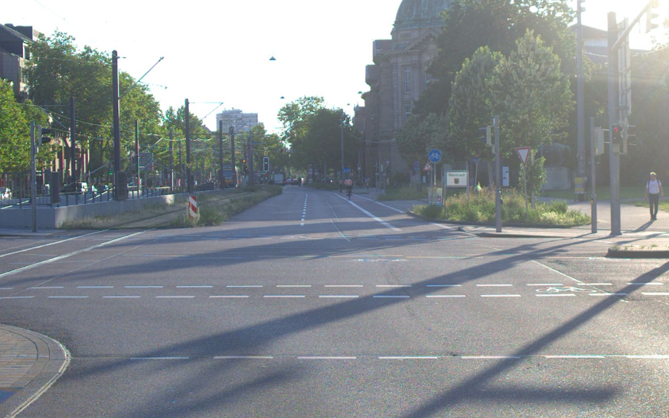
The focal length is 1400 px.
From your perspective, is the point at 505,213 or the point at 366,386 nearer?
the point at 366,386

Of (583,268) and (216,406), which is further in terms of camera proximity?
(583,268)

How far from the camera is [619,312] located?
15908mm

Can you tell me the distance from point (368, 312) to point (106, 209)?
3279cm

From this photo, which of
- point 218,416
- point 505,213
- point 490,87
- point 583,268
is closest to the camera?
point 218,416

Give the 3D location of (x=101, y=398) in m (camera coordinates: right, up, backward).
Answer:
(-1.64, -1.32, -9.83)

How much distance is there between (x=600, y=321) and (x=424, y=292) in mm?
4114

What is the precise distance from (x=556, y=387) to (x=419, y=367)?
1.43 m

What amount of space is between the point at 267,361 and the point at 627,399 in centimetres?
332

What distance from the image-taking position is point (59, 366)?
1158 centimetres

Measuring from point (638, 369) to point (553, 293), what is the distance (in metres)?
7.20

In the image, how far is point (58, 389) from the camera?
10.2 meters

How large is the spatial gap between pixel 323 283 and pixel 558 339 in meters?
7.23

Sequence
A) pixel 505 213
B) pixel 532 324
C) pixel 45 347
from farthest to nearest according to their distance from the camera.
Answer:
pixel 505 213 > pixel 532 324 > pixel 45 347

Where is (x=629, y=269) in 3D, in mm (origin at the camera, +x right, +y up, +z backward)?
(4889, -992, -23155)

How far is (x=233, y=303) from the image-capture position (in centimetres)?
1735

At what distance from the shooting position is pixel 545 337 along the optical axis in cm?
1356

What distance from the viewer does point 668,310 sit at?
1625 cm

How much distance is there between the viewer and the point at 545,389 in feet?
33.9

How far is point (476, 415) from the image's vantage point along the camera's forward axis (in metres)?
9.09

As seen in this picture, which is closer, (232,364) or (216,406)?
(216,406)

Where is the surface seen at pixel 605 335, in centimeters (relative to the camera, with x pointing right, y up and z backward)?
(265, -123, -1367)

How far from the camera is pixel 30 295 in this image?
18428 millimetres
